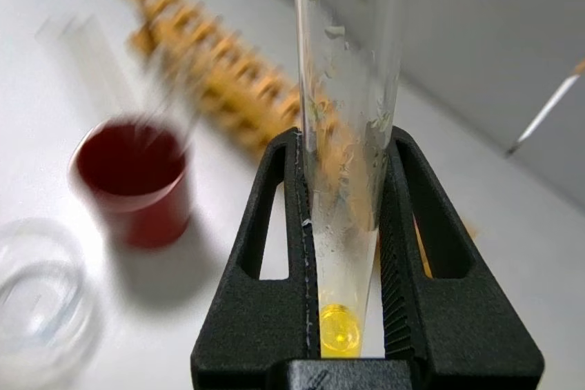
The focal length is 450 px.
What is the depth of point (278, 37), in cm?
57.0
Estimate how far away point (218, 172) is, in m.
0.434
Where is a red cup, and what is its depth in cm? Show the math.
Location: (129, 161)
Endpoints: (107, 121), (175, 240)
Span in pixels = √((175 − 107)² + (240 − 121)²) = 137 px
Physical span ≈ 10.9 cm
Depth = focal length × physical span ÷ span in pixels = 450 × 10.9 ÷ 137 = 35.8 cm
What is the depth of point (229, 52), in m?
0.410
